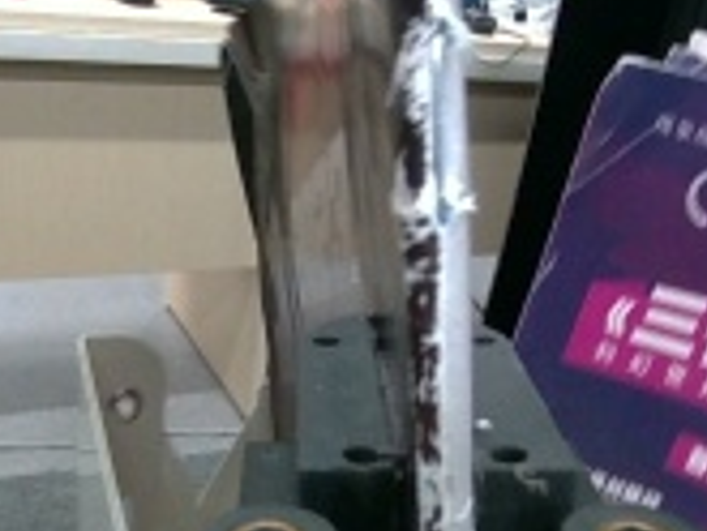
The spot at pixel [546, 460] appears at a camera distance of 8 centimetres.
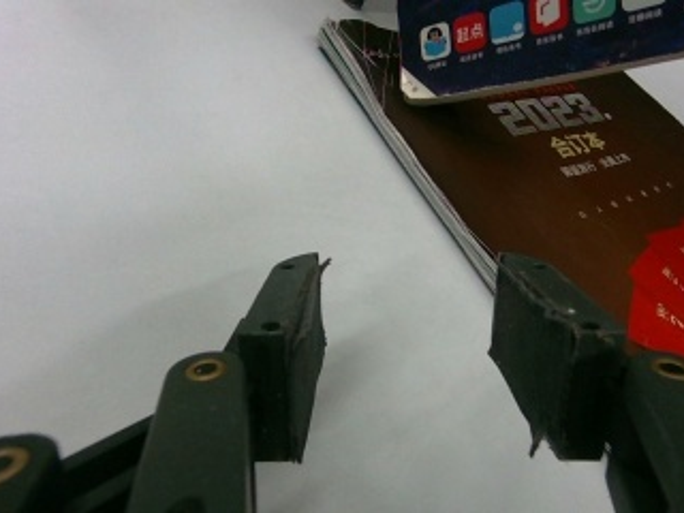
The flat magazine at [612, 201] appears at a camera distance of 20 centimetres.
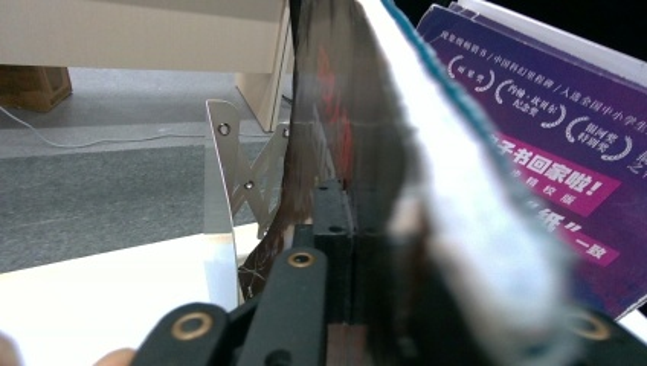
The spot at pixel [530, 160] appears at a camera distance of 19 centimetres.
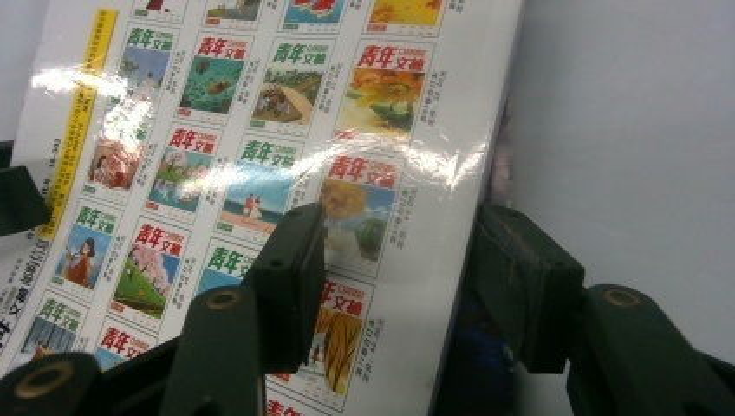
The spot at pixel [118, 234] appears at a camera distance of 14 centimetres.
